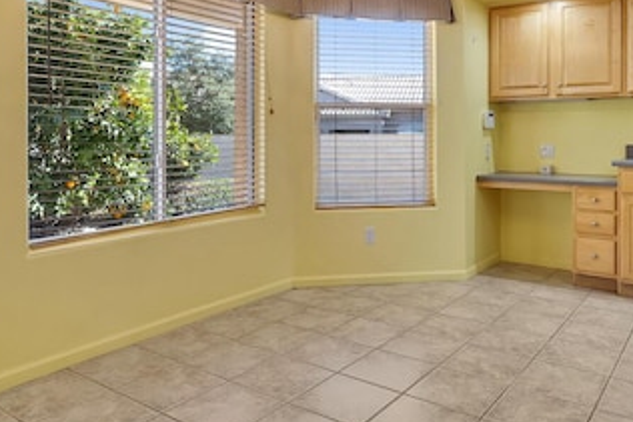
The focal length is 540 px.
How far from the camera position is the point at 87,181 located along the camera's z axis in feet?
9.29

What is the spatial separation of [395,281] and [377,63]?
5.41ft

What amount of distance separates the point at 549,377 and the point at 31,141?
8.74 ft

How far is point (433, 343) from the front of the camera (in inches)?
118

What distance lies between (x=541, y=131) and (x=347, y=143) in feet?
5.63

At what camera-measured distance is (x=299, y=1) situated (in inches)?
143

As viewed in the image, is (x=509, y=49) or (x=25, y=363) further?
(x=509, y=49)

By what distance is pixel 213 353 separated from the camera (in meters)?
2.97

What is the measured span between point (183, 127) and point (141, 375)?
1.35m

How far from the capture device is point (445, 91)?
3964 millimetres

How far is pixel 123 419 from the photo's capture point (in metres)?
2.36

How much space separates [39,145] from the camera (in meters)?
2.63

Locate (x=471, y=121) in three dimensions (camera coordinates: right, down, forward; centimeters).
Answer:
(122, -72, 410)

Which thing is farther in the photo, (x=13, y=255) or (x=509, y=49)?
(x=509, y=49)

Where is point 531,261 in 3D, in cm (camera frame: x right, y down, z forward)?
(185, 41, 458)

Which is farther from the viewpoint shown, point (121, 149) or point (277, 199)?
point (277, 199)

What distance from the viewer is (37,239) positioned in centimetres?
269

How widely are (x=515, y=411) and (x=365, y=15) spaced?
2.68 meters

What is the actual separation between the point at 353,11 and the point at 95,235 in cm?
222

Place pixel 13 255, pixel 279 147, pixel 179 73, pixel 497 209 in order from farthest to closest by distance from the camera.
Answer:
pixel 497 209 > pixel 279 147 > pixel 179 73 > pixel 13 255

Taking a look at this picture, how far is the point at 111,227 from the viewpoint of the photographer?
2.96 metres

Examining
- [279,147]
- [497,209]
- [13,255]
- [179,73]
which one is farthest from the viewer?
[497,209]

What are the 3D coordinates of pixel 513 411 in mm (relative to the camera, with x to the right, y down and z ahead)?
(819, 807, 2294)
